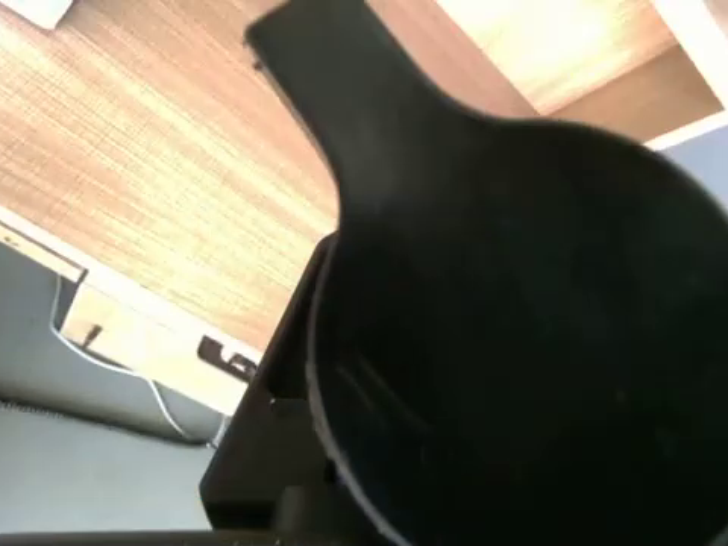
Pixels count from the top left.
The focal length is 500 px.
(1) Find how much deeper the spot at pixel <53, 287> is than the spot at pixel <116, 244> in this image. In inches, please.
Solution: 26.0 in
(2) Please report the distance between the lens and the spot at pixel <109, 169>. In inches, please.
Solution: 13.8 in
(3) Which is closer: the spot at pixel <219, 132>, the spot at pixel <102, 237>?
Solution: The spot at pixel <102, 237>
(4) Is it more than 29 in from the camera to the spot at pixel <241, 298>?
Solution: No
